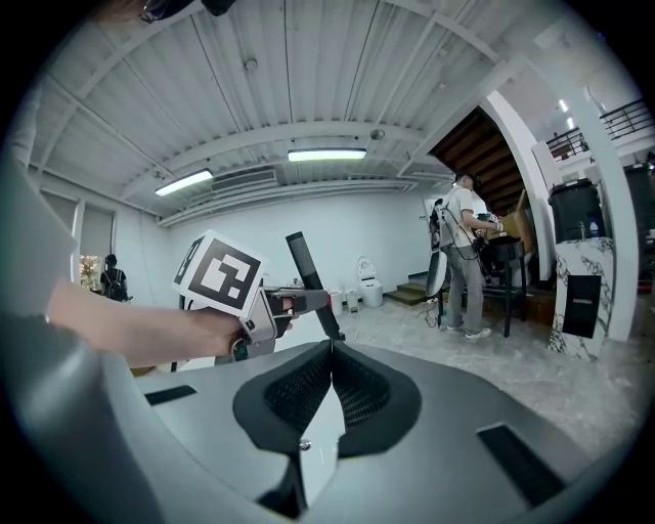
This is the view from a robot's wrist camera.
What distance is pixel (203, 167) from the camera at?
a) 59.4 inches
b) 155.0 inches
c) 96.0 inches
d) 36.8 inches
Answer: c
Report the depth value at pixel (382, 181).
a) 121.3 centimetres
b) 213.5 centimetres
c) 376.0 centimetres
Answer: c
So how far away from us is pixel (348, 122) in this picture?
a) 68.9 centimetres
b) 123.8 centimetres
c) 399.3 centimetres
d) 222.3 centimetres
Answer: d
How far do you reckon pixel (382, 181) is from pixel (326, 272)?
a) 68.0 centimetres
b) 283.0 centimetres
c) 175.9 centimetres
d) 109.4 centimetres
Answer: b
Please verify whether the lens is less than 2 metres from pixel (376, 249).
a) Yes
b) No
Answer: b
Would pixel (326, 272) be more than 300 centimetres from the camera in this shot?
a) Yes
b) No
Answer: a
